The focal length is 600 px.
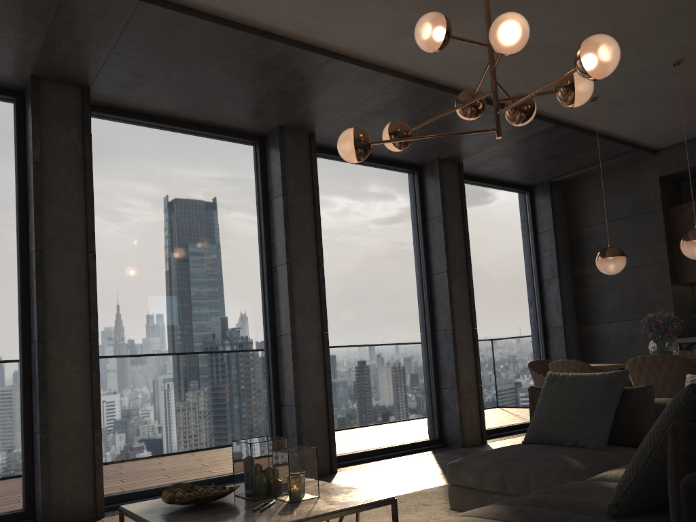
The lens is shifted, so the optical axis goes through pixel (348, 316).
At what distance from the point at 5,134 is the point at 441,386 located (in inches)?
175

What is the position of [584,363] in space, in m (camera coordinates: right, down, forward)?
(1.71, 0.35, 4.34)

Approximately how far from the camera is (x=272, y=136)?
5262mm

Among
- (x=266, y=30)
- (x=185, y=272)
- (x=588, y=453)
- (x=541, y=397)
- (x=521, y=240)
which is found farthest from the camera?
(x=521, y=240)

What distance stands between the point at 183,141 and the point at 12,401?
2.40 metres

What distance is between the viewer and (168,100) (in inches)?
180

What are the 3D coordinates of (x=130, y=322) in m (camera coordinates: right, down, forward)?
(-1.65, 0.05, 4.57)

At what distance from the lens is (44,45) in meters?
3.73

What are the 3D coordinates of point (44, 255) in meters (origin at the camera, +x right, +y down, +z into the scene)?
(-2.03, -0.41, 4.02)

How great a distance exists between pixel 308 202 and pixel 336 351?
1.40m

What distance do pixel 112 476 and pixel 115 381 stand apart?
0.68m

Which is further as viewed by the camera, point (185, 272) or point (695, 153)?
point (695, 153)

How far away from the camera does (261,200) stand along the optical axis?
5.32 metres

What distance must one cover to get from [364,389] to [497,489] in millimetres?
2828

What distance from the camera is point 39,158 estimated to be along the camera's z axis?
13.2ft

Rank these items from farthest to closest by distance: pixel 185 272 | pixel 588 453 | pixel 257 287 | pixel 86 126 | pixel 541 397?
pixel 257 287 > pixel 185 272 > pixel 86 126 > pixel 541 397 > pixel 588 453

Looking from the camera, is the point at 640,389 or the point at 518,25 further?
the point at 640,389

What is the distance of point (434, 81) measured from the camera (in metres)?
4.68

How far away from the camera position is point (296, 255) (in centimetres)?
518

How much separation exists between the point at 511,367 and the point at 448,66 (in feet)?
12.5

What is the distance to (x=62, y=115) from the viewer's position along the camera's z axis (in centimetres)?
418

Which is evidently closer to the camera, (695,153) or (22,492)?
(22,492)

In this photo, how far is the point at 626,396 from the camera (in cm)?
326
